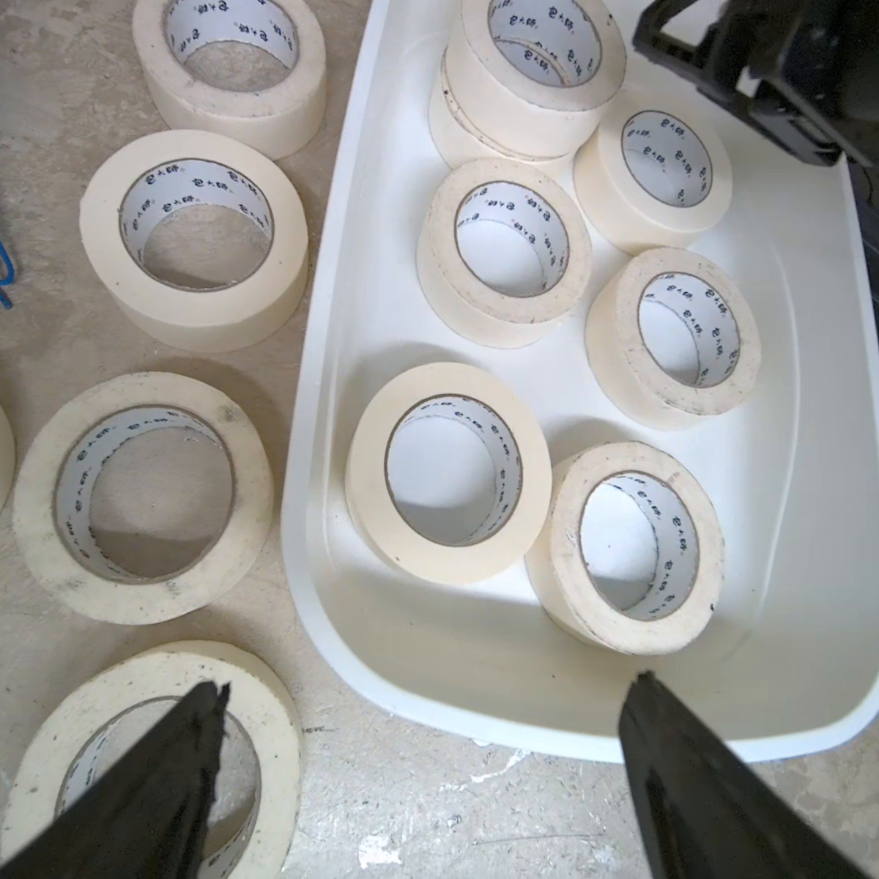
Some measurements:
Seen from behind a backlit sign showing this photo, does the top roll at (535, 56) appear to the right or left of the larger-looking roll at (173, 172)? left
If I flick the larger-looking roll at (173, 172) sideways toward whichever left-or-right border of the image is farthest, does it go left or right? right
